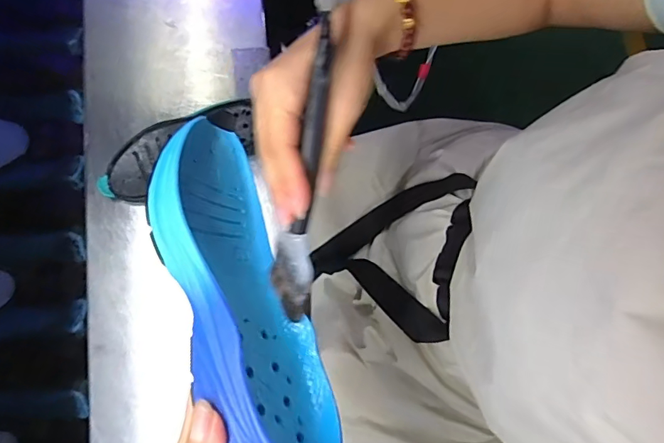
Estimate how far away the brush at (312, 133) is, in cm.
27.6
